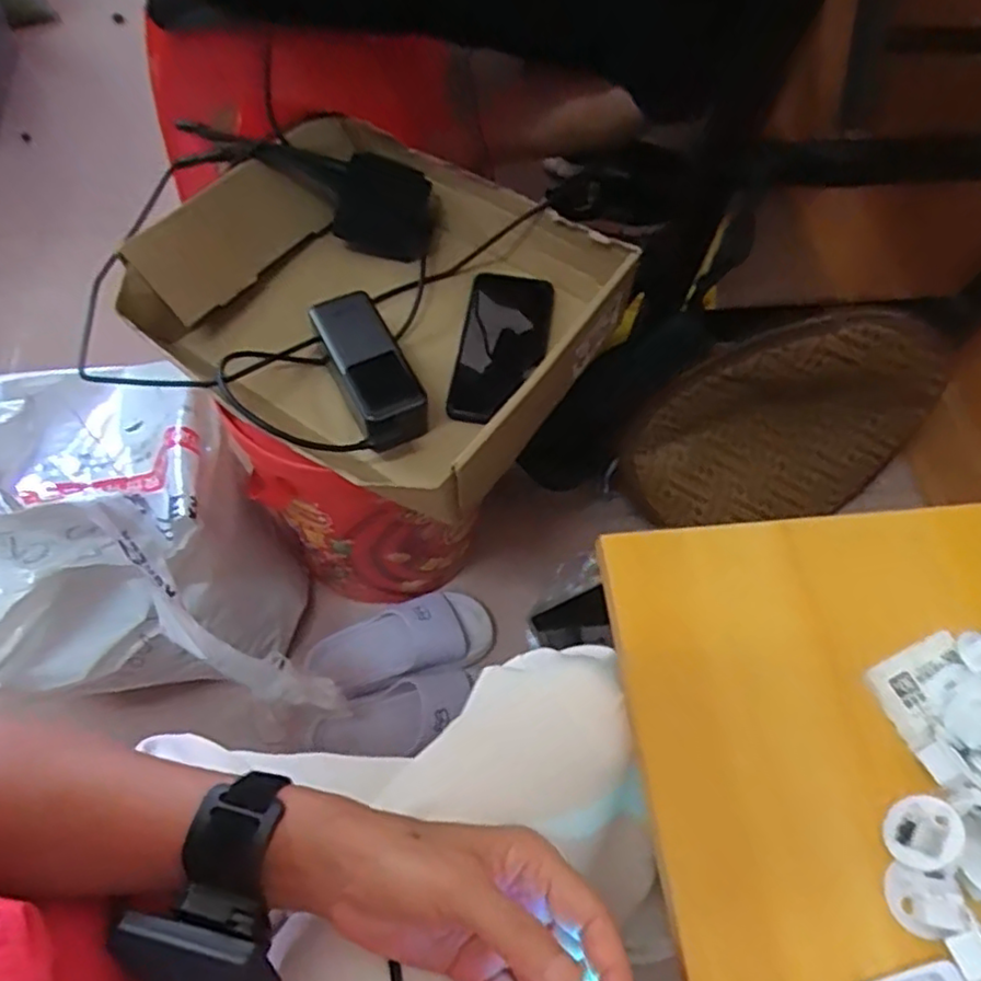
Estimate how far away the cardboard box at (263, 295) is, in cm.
61.2
